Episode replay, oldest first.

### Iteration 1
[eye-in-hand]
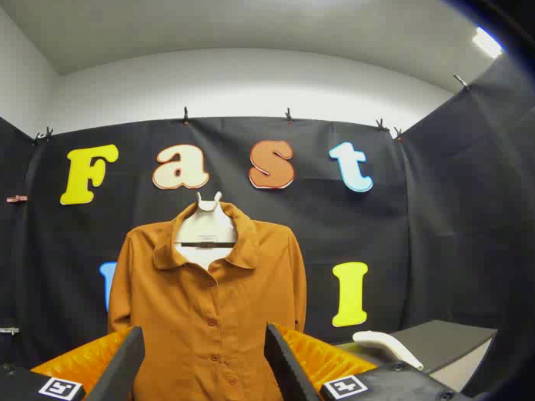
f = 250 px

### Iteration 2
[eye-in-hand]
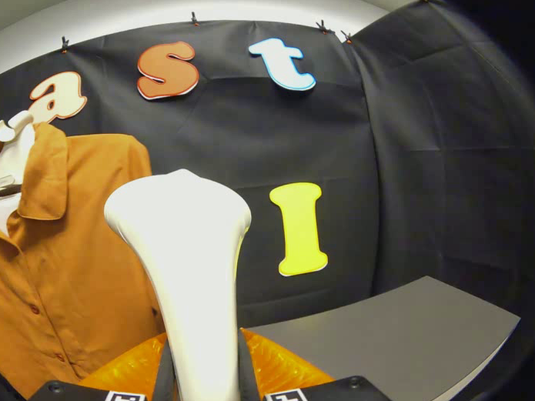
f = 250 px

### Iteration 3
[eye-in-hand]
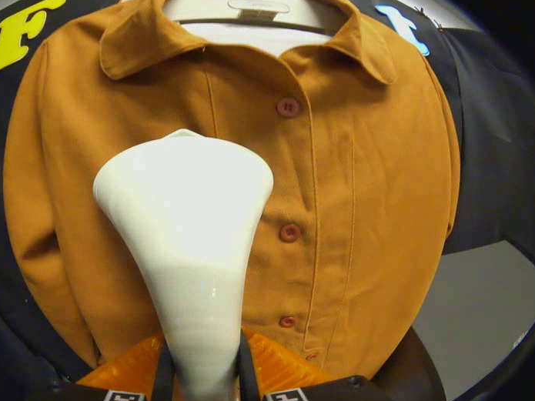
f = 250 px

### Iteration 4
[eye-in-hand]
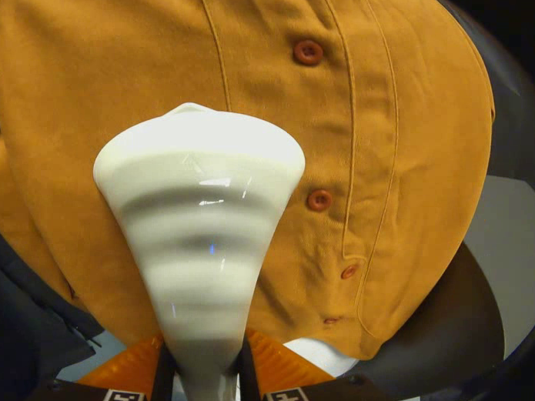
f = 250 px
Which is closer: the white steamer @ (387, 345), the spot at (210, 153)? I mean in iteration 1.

the white steamer @ (387, 345)

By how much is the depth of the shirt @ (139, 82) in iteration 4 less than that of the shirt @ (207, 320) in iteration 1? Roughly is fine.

36 centimeters

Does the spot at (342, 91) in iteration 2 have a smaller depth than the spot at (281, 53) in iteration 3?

no

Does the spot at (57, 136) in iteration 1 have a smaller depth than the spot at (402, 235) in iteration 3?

no

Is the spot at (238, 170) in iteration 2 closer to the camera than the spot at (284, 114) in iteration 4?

no

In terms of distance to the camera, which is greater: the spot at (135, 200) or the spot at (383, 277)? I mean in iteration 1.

the spot at (383, 277)

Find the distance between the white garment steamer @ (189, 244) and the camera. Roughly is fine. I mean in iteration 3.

10 centimeters

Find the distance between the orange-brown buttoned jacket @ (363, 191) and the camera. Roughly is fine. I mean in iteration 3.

19 centimeters

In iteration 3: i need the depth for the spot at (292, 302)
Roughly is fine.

20 centimeters

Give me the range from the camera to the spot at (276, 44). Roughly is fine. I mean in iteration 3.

15 centimeters

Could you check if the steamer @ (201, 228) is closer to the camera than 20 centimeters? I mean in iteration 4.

yes

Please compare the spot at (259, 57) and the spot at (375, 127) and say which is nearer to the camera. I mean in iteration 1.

the spot at (375, 127)

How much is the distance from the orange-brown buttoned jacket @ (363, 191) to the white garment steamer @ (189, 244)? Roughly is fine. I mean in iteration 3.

14 centimeters

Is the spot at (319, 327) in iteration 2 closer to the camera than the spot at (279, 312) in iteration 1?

yes

